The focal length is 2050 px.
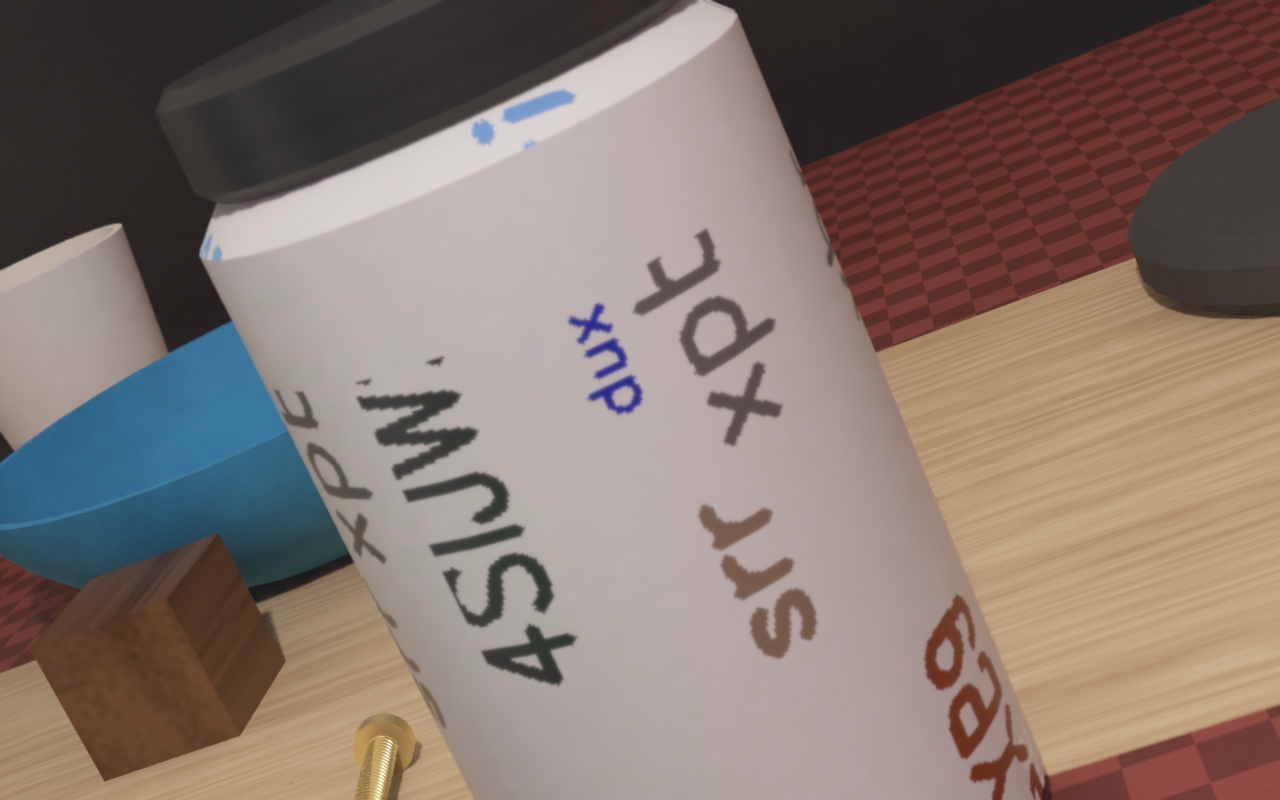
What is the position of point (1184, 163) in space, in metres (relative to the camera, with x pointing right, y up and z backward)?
(0.126, 0.055, -0.475)

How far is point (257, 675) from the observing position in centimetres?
45.6

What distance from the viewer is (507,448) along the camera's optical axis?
23.5cm

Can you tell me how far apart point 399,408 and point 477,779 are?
0.057 m

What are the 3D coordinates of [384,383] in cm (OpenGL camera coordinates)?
(-2.9, 0.2, -23.6)

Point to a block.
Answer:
(160, 658)

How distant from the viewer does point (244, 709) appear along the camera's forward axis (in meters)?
0.445

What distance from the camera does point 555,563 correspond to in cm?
23.9

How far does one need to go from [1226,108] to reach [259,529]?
11.45 inches

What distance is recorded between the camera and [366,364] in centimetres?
23.6

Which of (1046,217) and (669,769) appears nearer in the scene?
(669,769)

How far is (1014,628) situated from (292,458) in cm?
19.6

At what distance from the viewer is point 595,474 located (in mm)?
235

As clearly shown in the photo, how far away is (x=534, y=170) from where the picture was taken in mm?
226

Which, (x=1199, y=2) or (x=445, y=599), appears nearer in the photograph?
(x=445, y=599)

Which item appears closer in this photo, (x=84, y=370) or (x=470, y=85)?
(x=470, y=85)

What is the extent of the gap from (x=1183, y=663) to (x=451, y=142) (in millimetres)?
145

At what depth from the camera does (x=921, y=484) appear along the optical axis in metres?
0.266
